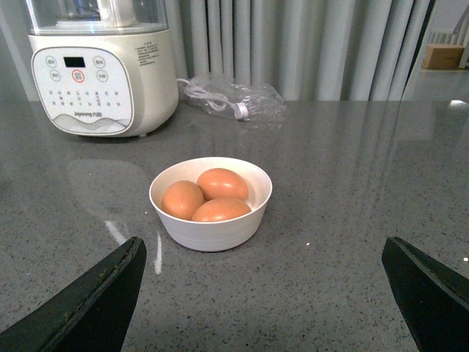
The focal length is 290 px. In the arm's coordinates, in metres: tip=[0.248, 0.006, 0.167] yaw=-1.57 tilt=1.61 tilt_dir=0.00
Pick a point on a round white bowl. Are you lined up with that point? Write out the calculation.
Round white bowl: at (212, 235)
Going straight down, the gripper lands: below the image
Error right in the image ≈ -0.030 m
Error up in the image ≈ 0.120 m
Image right, in the arm's axes = (cos(yaw), sin(yaw)) = (cos(-1.57), sin(-1.57)) = (0.001, -1.000)
Image up, in the arm's axes = (-sin(yaw), cos(yaw)) = (1.000, 0.001)
Move = error right · image right + error up · image up = -0.030 · (0.001, -1.000) + 0.120 · (1.000, 0.001) = (0.120, 0.030) m
Goal = tip + move = (0.248, 0.006) + (0.120, 0.030) = (0.368, 0.036) m
Length of the move = √(0.120² + 0.030²) = 0.124 m
Lined up (within 0.02 m)? 0.124 ≥ 0.02, so no
